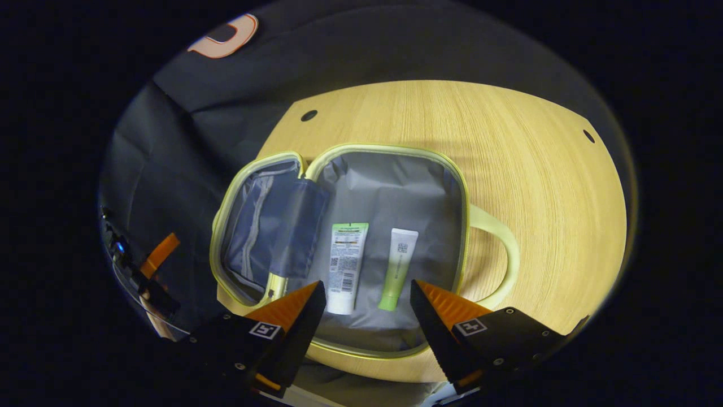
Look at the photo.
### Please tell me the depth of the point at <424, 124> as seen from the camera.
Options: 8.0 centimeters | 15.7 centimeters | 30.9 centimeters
30.9 centimeters

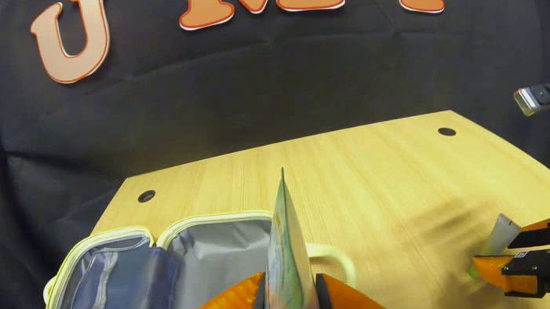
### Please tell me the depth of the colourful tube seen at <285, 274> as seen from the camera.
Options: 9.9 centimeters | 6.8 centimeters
9.9 centimeters

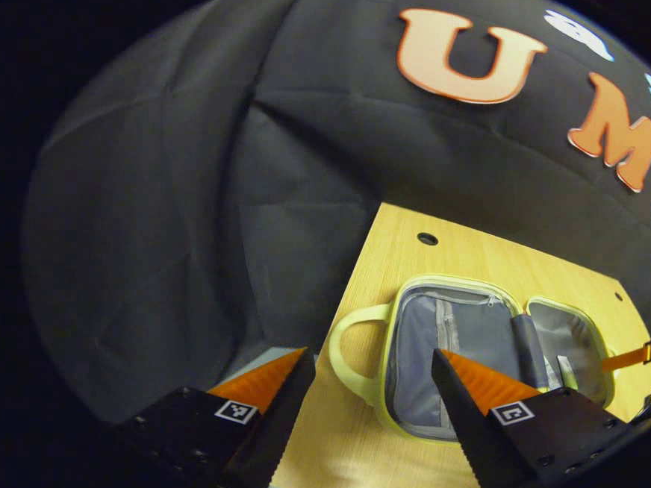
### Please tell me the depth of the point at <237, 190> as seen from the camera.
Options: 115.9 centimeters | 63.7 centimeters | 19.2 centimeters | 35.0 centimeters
63.7 centimeters

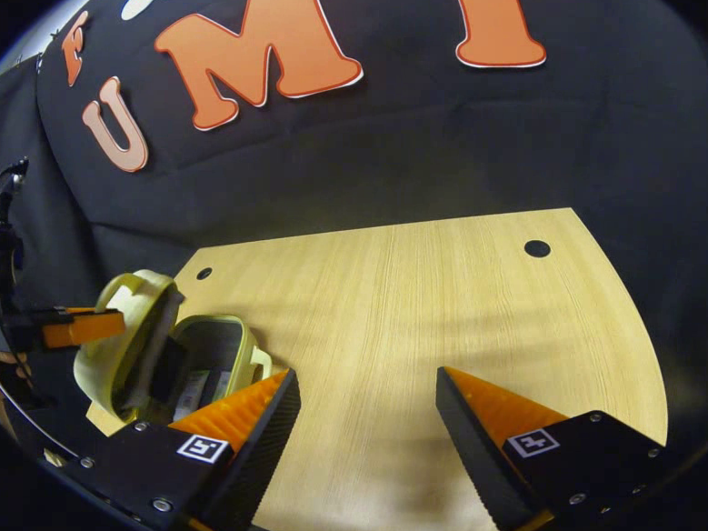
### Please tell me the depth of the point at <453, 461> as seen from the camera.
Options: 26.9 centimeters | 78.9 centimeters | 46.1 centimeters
26.9 centimeters

